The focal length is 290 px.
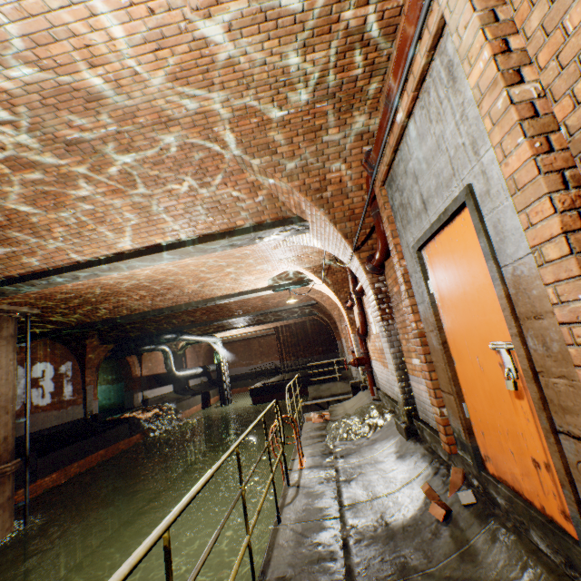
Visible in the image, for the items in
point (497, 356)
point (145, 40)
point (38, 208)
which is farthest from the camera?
point (38, 208)

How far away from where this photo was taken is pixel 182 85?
2.88 meters

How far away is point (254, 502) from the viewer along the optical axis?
51.2 ft

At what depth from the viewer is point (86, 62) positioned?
2.47 metres

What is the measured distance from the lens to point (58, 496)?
35.7 feet

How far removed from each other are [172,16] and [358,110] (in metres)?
2.21

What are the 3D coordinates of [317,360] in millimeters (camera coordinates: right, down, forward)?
(2224, 5843, 24125)

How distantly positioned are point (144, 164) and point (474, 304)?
411 cm

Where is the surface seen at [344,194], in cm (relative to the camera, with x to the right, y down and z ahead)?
(84, -150, 454)

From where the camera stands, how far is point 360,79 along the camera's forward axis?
3.18 m

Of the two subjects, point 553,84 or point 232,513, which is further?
point 232,513

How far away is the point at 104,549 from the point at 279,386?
12452mm

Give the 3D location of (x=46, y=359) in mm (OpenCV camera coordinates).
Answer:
(-11655, 3277, 13891)

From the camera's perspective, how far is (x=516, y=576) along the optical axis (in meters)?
1.88

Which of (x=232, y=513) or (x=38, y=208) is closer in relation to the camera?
(x=38, y=208)

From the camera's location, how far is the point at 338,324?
14.7m

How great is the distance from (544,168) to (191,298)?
398 inches

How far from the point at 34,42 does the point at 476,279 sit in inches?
150

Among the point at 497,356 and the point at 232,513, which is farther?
the point at 232,513

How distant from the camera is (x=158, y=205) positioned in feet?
15.2

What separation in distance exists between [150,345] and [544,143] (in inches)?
801

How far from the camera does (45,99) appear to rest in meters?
2.75

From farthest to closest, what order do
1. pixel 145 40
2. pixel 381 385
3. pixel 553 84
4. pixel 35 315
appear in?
pixel 35 315 → pixel 381 385 → pixel 145 40 → pixel 553 84
